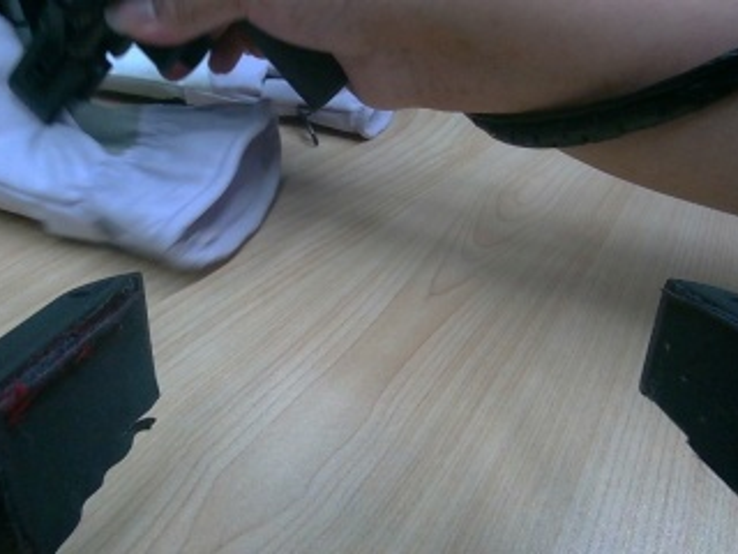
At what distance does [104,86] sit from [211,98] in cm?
8.4

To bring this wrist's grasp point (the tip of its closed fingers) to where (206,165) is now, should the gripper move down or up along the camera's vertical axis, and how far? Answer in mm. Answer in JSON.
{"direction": "up", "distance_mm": 56}

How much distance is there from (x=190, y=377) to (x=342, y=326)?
0.188 ft

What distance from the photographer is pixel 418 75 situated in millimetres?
193

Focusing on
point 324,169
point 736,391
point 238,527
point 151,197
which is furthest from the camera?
point 324,169

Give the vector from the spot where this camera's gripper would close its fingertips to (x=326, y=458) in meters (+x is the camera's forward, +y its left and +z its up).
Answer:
(0.030, 0.018, -0.045)

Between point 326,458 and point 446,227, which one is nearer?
point 326,458

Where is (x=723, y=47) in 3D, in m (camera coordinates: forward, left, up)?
(0.148, -0.102, 0.066)

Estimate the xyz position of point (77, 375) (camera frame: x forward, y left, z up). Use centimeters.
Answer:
(6.6, 3.9, -1.3)

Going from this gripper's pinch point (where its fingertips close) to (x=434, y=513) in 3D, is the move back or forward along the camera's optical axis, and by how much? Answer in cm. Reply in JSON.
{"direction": "forward", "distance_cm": 2.0}

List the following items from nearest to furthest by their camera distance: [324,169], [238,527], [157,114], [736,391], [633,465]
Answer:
[736,391]
[238,527]
[633,465]
[157,114]
[324,169]

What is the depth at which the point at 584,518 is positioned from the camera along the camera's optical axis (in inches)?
5.34

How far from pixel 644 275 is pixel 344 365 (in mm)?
148

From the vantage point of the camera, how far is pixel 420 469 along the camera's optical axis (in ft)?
0.471

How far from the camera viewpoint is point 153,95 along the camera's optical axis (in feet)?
1.150

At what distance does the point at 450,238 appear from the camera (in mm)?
244

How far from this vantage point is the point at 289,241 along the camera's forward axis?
232mm

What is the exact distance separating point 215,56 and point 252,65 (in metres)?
0.116

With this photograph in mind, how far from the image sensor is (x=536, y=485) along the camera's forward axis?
0.467ft

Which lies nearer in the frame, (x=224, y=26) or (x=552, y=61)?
(x=552, y=61)

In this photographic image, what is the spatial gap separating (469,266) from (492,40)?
9.4 cm

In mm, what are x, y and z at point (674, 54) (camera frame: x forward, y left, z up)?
(153, -92, 67)

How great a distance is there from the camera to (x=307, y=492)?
135mm

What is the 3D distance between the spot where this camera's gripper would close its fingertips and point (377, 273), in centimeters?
10.5

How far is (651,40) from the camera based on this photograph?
154mm

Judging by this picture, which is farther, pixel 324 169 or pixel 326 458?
pixel 324 169

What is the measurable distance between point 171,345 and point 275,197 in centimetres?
11.3
